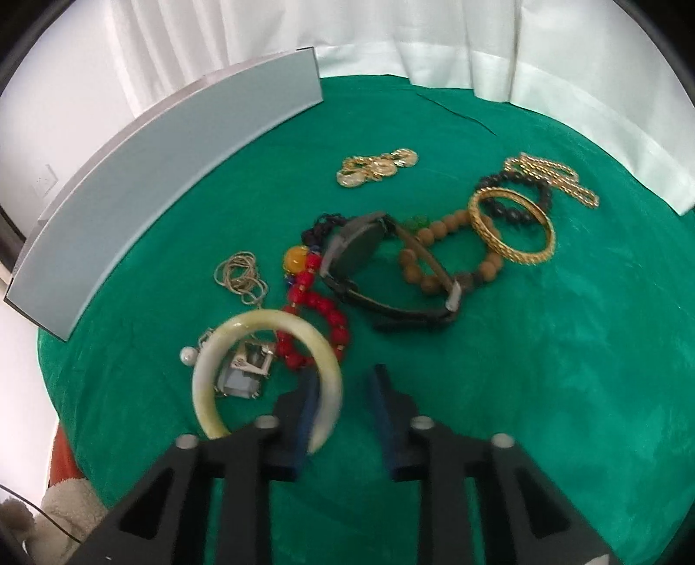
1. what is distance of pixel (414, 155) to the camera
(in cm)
About 21cm.
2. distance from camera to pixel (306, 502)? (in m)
Somewhere near 0.09m.
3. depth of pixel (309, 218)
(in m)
0.19m or so.
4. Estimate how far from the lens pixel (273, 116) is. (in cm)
The depth is 28cm.
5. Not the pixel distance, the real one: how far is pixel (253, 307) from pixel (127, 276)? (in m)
~0.16m
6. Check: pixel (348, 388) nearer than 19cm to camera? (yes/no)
Yes.
